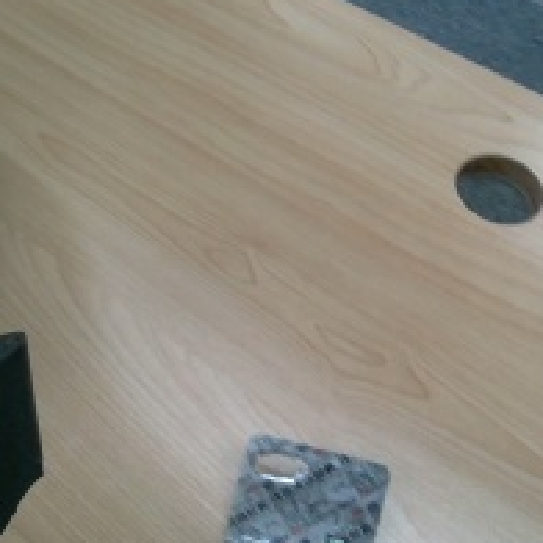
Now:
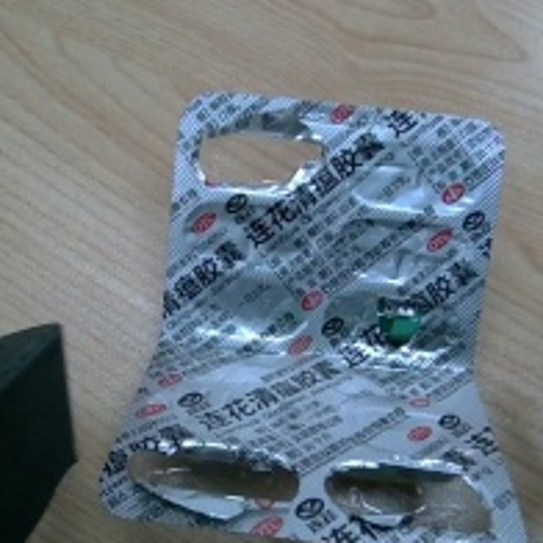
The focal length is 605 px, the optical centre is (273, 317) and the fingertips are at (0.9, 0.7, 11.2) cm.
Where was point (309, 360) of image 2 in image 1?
out of view
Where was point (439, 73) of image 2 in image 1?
[382, 402]
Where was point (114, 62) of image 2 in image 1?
[216, 374]
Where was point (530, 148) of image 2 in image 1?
[419, 453]
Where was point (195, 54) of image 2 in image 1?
[257, 374]
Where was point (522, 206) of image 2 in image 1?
[410, 486]
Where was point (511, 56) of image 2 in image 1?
[420, 393]
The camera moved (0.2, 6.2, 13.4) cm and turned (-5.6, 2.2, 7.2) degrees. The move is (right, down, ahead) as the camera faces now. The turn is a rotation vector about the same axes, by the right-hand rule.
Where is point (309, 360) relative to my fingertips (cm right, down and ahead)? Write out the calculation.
Match in image 1: out of view, so can't triangulate
Depth ≈ 10.7 cm
Right of the camera = (x − centre x) × depth / focal length = (309 − 273) × 10.7 / 605 = 0.6 cm
Down from the camera = (y − centre y) × depth / focal length = (360 − 317) × 10.7 / 605 = 0.8 cm
Offset = (right, down, depth) − fingertips = (0.6, 0.8, 10.7) − (0.9, 0.7, 11.2) = (-0.3, 0.1, -0.5) cm
Between the fingers? yes
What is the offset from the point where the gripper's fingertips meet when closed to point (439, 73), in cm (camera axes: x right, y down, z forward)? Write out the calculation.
Match in image 1: (382, 402)
Lens distortion: small
Corrected for the turn = (382, 402) rotated by (5.6, -2.2, -7.2) degrees = (363, 329)
Parallax in y = 329 − 73 = 256 px
Pixels from centre = 329 − 317 = 12 px
Depth = (focal length × move down − pixels from centre × move ahead) / parallax = (605 × 6.2 − 12 × 13.4) / 256 = (3751 − 160.8) / 256 = 3590.2 / 256 = 14.0 cm
Right of the camera = (x − centre x) × depth / focal length = (439 − 273) × 14.0 / 605 = 3.8 cm
Down from the camera = (y − centre y) × depth / focal length = (73 − 317) × 14.0 / 605 = -5.6 cm
Offset = (right, down, depth) − fingertips = (3.8, -5.6, 14.0) − (0.9, 0.7, 11.2) = (2.9, -6.3, 2.8) cm
Between the fingers? no
